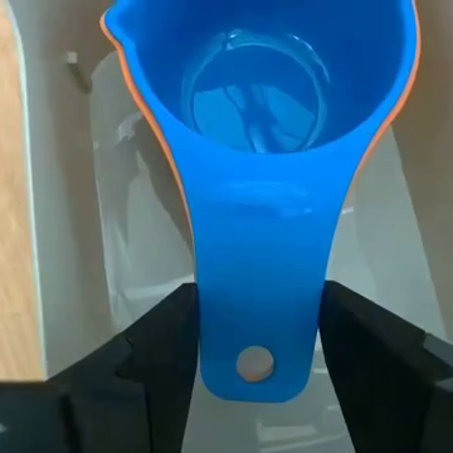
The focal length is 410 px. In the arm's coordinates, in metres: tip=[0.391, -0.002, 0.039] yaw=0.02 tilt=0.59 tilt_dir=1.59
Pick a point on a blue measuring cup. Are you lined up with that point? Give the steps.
Blue measuring cup: at (268, 81)
Going straight down, the gripper lands at: (255, 298)
Gap right in the picture ≈ 0.005 m
Gap up in the picture ≈ 0.066 m
Picture right, in the arm's axes = (cos(yaw), sin(yaw)) = (cos(0.02), sin(0.02)) = (1.000, 0.020)
Picture up, in the arm's axes = (-sin(yaw), cos(yaw)) = (-0.020, 1.000)
Move = gap right × picture right + gap up × picture up = 0.005 × (1.000, 0.020) + 0.066 × (-0.020, 1.000) = (0.004, 0.066) m
Target = tip + move = (0.391, -0.002) + (0.004, 0.066) = (0.395, 0.064) m
Distance to move = √(0.004² + 0.066²) = 0.066 m
Lined up (within 0.02 m)? 0.066 ≥ 0.02, so no
